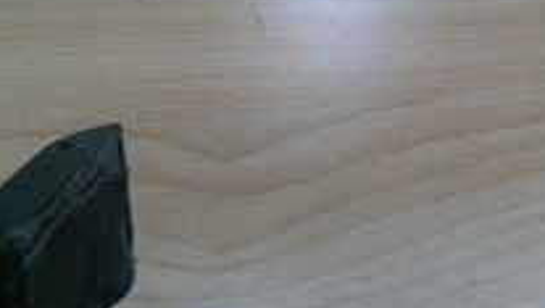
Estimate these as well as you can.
**Find the distance between point (414, 156) and the camera. [inches]**
6

**Find the distance between point (169, 85) and the camera. [inches]**
6

**Find the distance between point (419, 175) and the camera. [inches]**
6

